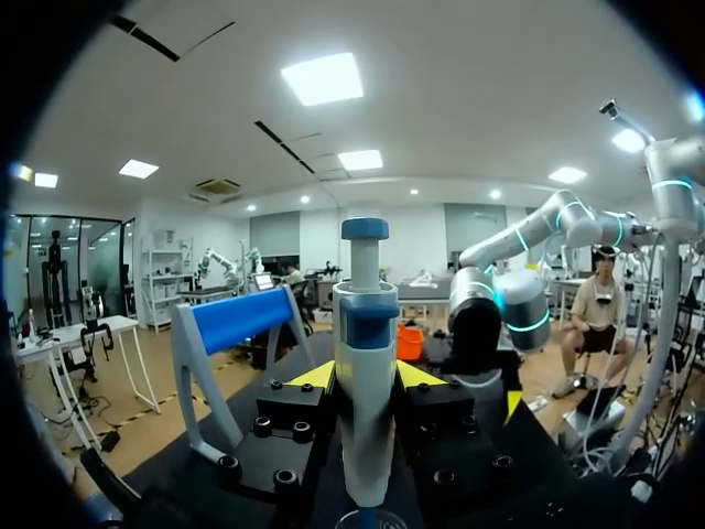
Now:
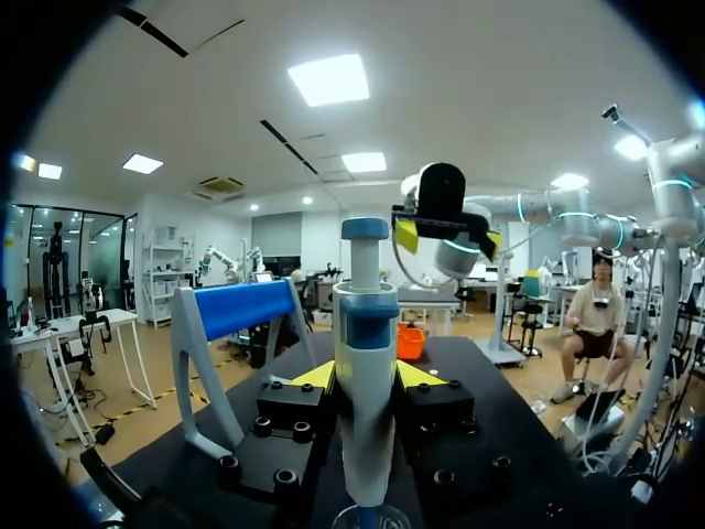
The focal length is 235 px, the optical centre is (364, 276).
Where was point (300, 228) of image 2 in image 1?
[298, 227]
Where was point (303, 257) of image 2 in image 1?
[302, 256]
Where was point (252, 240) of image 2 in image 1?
[251, 241]
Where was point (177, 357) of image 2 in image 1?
[179, 372]
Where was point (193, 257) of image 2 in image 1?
[192, 259]
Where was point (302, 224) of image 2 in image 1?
[300, 223]
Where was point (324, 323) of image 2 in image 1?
[325, 322]
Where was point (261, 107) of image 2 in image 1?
[255, 109]
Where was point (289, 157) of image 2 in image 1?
[285, 156]
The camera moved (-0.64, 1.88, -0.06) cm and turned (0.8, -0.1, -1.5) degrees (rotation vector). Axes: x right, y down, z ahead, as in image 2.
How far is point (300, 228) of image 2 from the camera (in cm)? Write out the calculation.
Same point in image 1: (298, 227)
Lens distortion: small
Corrected for the turn = (298, 227) rotated by (-0.8, 0.1, 1.5) degrees = (300, 229)
Shift in y = 229 - 228 = 1 px, too small to triangulate
Estimated depth: about 563.7 cm
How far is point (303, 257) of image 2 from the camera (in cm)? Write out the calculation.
Same point in image 1: (302, 256)
Lens distortion: small
Corrected for the turn = (302, 256) rotated by (-0.8, 0.1, 1.5) degrees = (303, 258)
Shift in y = 258 - 257 = 1 px, too small to triangulate
Estimated depth: about 564.9 cm
